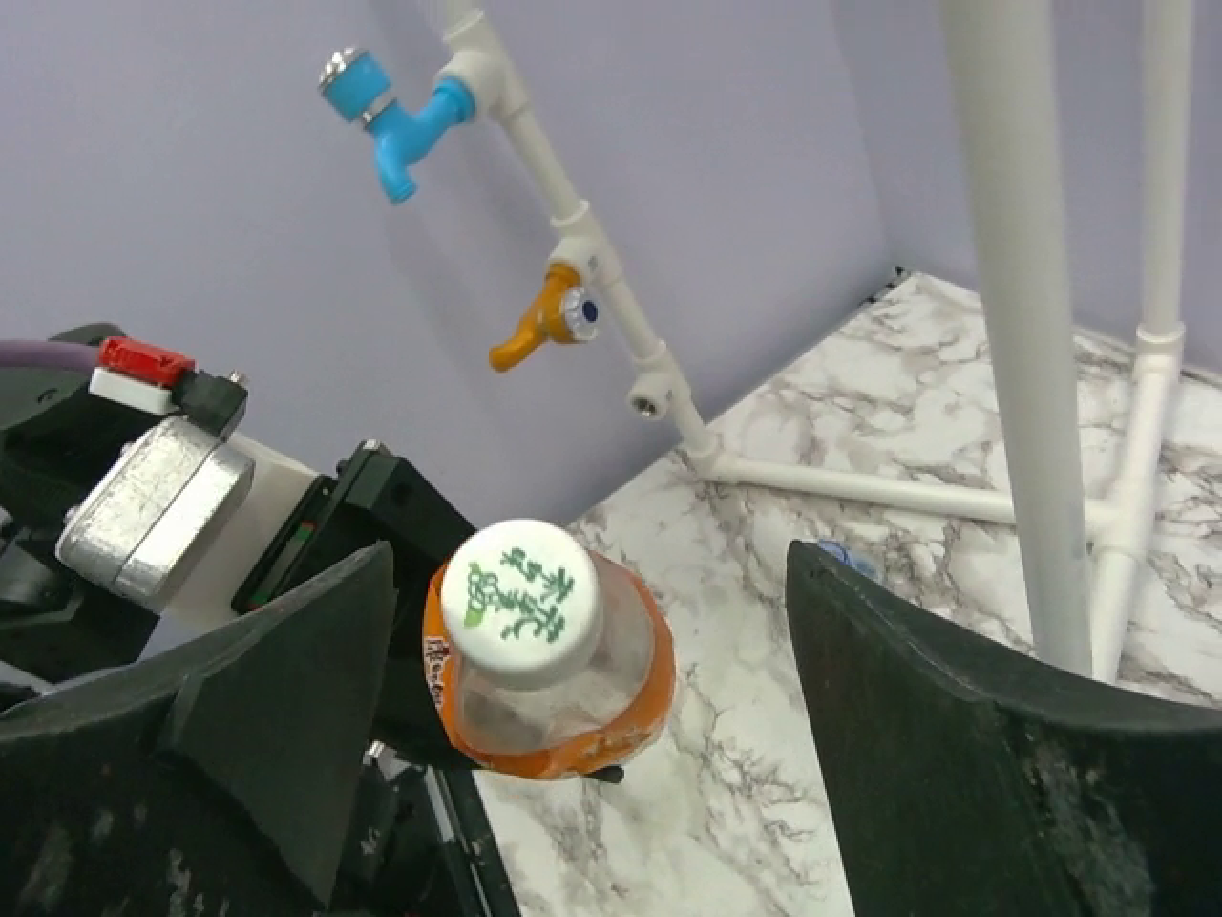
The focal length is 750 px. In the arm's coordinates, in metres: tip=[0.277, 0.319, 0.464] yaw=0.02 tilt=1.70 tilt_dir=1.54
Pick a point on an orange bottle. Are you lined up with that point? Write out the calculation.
Orange bottle: at (548, 650)
Going straight down, the gripper lands at: (587, 562)
Error right in the image: about -0.006 m
Error up in the image: about -0.021 m
Image right, in the arm's axes = (cos(yaw), sin(yaw)) = (cos(0.02), sin(0.02)) = (1.000, 0.020)
Image up, in the arm's axes = (-sin(yaw), cos(yaw)) = (-0.020, 1.000)
Move = error right * image right + error up * image up = -0.006 * (1.000, 0.020) + (-0.021) * (-0.020, 1.000) = (-0.006, -0.021) m
Goal = tip + move = (0.277, 0.319) + (-0.006, -0.021) = (0.271, 0.298) m
Distance to move = sqrt((-0.006)^2 + (-0.021)^2) = 0.022 m
Lined up (within 0.02 m)? 0.022 >= 0.02, so no
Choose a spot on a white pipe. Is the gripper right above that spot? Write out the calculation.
White pipe: at (999, 39)
Going straight down, the gripper lands at: (587, 562)
Error right in the image: about 0.118 m
Error up in the image: about 0.103 m
Image right, in the arm's axes = (cos(yaw), sin(yaw)) = (cos(0.02), sin(0.02)) = (1.000, 0.020)
Image up, in the arm's axes = (-sin(yaw), cos(yaw)) = (-0.020, 1.000)
Move = error right * image right + error up * image up = 0.118 * (1.000, 0.020) + 0.103 * (-0.020, 1.000) = (0.116, 0.105) m
Goal = tip + move = (0.277, 0.319) + (0.116, 0.105) = (0.393, 0.424) m
Distance to move = sqrt(0.116^2 + 0.105^2) = 0.156 m
Lined up (within 0.02 m)? 0.156 >= 0.02, so no
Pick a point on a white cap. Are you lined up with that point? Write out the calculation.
White cap: at (520, 587)
Going straight down, the gripper lands at: (587, 562)
Error right in the image: about -0.009 m
Error up in the image: about -0.011 m
Image right, in the arm's axes = (cos(yaw), sin(yaw)) = (cos(0.02), sin(0.02)) = (1.000, 0.020)
Image up, in the arm's axes = (-sin(yaw), cos(yaw)) = (-0.020, 1.000)
Move = error right * image right + error up * image up = -0.009 * (1.000, 0.020) + (-0.011) * (-0.020, 1.000) = (-0.009, -0.011) m
Goal = tip + move = (0.277, 0.319) + (-0.009, -0.011) = (0.268, 0.308) m
Distance to move = sqrt((-0.009)^2 + (-0.011)^2) = 0.014 m
Lined up (within 0.02 m)? 0.014 < 0.02, so yes
